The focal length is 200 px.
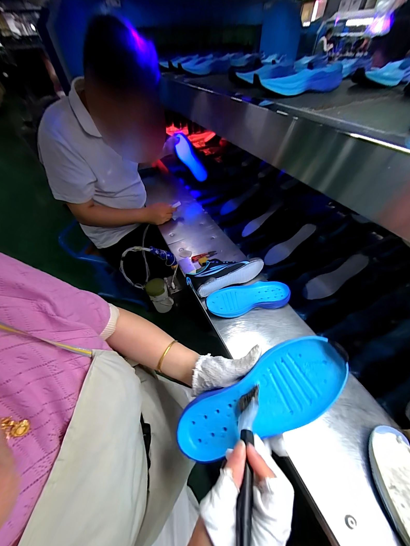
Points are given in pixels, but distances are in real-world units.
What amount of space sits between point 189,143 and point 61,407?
107.0cm

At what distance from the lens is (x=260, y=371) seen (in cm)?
28.0

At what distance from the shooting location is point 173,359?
33.9cm

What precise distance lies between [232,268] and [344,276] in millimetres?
384

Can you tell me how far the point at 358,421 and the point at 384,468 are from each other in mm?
75

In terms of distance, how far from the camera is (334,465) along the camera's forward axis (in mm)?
354

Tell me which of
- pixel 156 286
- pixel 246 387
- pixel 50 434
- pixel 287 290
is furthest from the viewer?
pixel 156 286

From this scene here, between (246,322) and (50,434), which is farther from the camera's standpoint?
(246,322)

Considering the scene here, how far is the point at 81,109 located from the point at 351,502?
1243mm

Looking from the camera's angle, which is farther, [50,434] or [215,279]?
[215,279]

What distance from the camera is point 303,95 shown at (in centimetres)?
57.5

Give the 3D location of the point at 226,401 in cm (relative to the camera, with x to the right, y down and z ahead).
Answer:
(3.3, 19.0, 27.7)

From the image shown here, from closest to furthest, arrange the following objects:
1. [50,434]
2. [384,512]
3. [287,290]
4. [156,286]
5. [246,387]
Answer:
[50,434] < [246,387] < [384,512] < [287,290] < [156,286]

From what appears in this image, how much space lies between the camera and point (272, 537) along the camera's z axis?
0.516ft

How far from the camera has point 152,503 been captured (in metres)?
0.275

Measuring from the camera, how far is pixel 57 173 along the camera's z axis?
2.365ft

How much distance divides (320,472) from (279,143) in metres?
0.683

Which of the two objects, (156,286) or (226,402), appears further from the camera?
(156,286)

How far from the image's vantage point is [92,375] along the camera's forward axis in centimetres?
21.6

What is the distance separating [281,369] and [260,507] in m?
0.143

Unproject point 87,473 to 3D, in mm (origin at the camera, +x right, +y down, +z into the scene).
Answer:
(-103, 178, 166)

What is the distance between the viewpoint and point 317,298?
2.139 ft

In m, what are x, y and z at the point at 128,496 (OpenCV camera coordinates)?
(-0.076, 0.224, 0.185)
